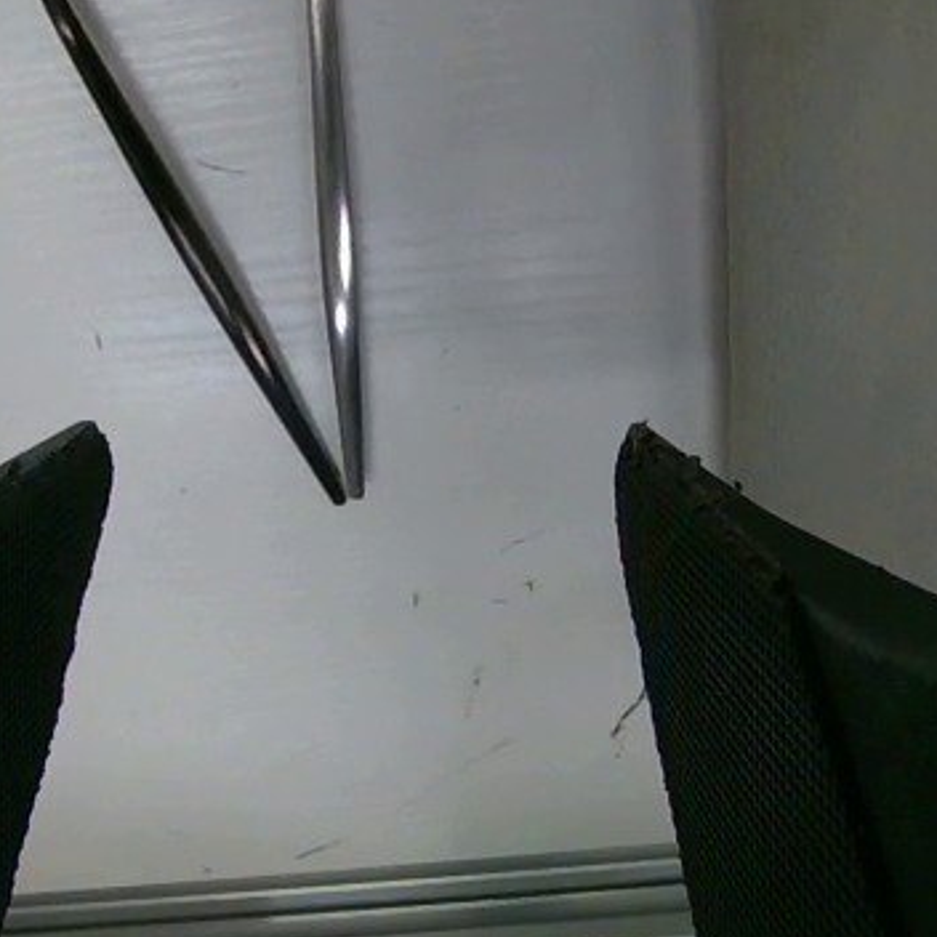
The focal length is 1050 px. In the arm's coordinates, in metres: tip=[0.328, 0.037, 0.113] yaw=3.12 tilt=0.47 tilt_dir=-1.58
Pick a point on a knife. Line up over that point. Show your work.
Knife: pixel (326, 75)
Spot straight below the gripper: (376, 217)
Error right in the image ≈ -0.011 m
Error up in the image ≈ 0.033 m
Image right, in the arm's axes = (cos(yaw), sin(yaw)) = (cos(3.12), sin(3.12)) = (-1.000, 0.022)
Image up, in the arm's axes = (-sin(yaw), cos(yaw)) = (-0.022, -1.000)
Move = error right × image right + error up × image up = -0.011 × (-1.000, 0.022) + 0.033 × (-0.022, -1.000) = (0.010, -0.033) m
New position = tip + move = (0.328, 0.037) + (0.010, -0.033) = (0.338, 0.004) m
Length of the move = √(0.010² + (-0.033)²) = 0.034 m
Lined up already (within 0.02 m)? 0.034 ≥ 0.02, so no
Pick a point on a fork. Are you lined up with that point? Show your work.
Fork: pixel (70, 25)
Spot straight below the gripper: (376, 217)
Error right in the image ≈ -0.065 m
Error up in the image ≈ 0.044 m
Image right, in the arm's axes = (cos(yaw), sin(yaw)) = (cos(3.12), sin(3.12)) = (-1.000, 0.022)
Image up, in the arm's axes = (-sin(yaw), cos(yaw)) = (-0.022, -1.000)
Move = error right × image right + error up × image up = -0.065 × (-1.000, 0.022) + 0.044 × (-0.022, -1.000) = (0.064, -0.045) m
New position = tip + move = (0.328, 0.037) + (0.064, -0.045) = (0.392, -0.008) m
Length of the move = √(0.064² + (-0.045)²) = 0.078 m
Lined up (within 0.02 m)? 0.078 ≥ 0.02, so no
